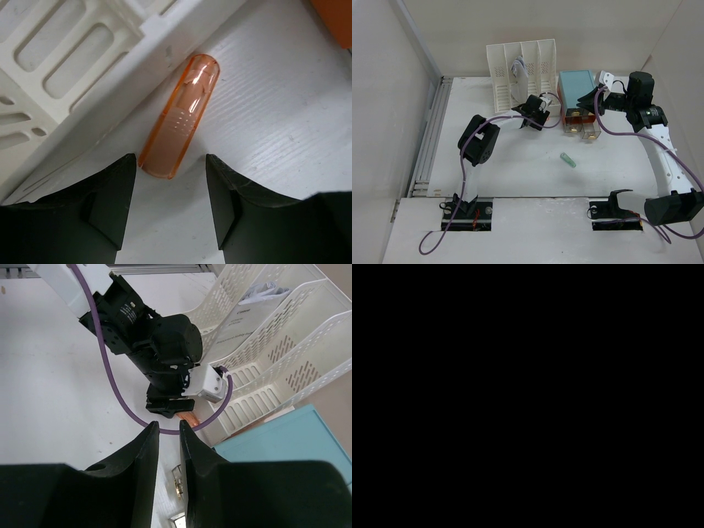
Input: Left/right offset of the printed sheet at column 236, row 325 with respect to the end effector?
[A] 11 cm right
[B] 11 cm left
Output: A
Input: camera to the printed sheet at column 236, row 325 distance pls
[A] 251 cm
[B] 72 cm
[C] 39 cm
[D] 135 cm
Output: C
